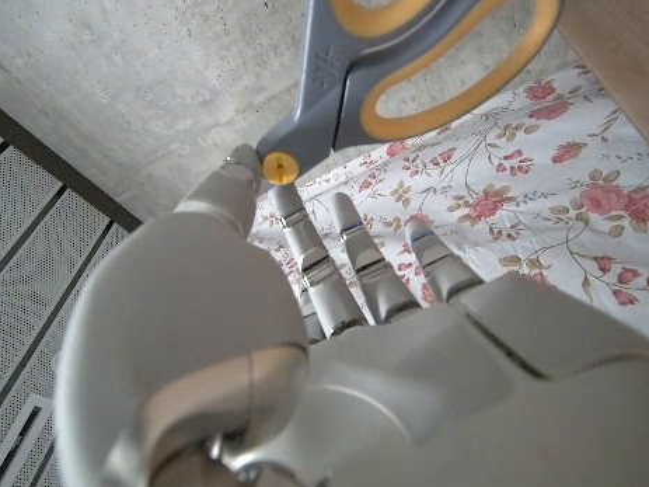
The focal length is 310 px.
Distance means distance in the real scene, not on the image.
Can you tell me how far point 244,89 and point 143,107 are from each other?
0.350 metres

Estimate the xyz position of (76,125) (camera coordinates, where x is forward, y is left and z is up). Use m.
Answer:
(1.027, 0.856, 0.373)

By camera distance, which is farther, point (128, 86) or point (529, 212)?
point (128, 86)

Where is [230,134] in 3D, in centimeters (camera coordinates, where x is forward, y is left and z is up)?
(99.8, 30.8, 32.5)

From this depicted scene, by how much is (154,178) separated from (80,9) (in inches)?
20.45

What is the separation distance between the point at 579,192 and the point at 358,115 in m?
0.572

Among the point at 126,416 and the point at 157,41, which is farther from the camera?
the point at 157,41

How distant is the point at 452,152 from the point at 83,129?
3.865 ft

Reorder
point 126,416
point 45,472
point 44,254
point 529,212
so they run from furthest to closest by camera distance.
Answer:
point 44,254 > point 45,472 > point 529,212 > point 126,416

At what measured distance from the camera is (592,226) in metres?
0.491

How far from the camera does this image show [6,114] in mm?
1013

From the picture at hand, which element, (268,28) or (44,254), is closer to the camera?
(268,28)

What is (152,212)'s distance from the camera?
132.0 centimetres

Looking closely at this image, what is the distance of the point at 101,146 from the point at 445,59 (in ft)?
3.756

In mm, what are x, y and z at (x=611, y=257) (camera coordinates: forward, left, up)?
(449, -387, -18)

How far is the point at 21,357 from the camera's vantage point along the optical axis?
36.15 inches

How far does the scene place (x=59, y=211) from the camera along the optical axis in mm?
1098

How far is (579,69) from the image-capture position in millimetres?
670

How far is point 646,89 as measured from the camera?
1.518 ft

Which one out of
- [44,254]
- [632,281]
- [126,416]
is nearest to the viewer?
[126,416]

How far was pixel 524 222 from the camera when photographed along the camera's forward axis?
0.542m

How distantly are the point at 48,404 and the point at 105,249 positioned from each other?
52.8cm

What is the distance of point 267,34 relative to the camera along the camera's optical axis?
78.8 centimetres
